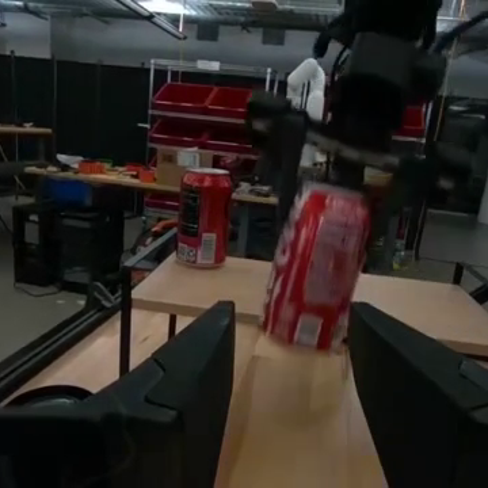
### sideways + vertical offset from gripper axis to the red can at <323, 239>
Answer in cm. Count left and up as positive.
(-3.7, -4.5)

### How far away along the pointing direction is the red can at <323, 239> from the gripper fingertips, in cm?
19.7

